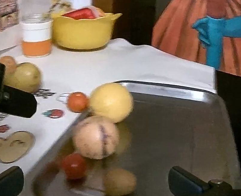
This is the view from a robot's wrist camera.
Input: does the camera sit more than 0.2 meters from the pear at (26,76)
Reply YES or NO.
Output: YES
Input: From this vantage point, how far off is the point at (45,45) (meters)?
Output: 0.541
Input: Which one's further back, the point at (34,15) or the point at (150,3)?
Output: point at (150,3)
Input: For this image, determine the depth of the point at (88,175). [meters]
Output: 0.216
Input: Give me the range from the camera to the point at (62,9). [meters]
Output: 0.562
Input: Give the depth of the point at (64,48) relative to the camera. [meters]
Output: 0.626
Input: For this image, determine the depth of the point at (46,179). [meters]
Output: 0.201
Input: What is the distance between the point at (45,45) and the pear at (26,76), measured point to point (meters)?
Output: 0.227
